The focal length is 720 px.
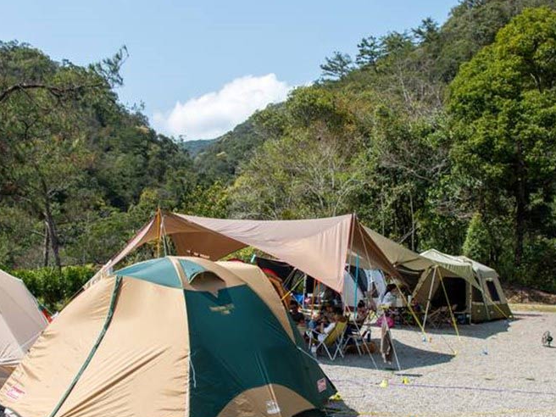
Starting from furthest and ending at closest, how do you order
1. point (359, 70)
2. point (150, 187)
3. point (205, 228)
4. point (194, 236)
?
1. point (359, 70)
2. point (150, 187)
3. point (194, 236)
4. point (205, 228)

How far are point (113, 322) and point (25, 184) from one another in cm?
1354

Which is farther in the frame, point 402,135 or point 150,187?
point 150,187

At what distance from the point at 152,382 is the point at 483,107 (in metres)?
22.3

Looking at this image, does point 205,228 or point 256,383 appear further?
point 205,228

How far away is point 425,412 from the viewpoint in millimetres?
8643

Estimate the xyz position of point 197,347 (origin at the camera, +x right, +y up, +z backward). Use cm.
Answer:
(-81, -142, -728)

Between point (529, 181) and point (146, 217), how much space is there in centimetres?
1640

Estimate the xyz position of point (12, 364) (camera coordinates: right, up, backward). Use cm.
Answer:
(-329, -194, -898)

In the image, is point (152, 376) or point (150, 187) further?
point (150, 187)

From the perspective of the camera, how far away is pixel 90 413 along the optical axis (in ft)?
23.2

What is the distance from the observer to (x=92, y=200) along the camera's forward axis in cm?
3345

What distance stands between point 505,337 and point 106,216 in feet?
80.6

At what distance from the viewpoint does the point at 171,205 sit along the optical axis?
38239 millimetres

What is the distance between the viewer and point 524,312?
858 inches

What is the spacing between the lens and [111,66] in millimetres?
19563

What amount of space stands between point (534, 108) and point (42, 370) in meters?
22.0

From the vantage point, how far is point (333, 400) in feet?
29.3

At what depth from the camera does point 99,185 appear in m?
41.8

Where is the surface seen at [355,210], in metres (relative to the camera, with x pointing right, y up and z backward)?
(2.94, -0.09, -27.00)

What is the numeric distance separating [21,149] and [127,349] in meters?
13.6

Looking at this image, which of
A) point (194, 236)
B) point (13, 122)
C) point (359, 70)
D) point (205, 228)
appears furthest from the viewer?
point (359, 70)

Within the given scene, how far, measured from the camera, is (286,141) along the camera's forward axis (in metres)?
31.7
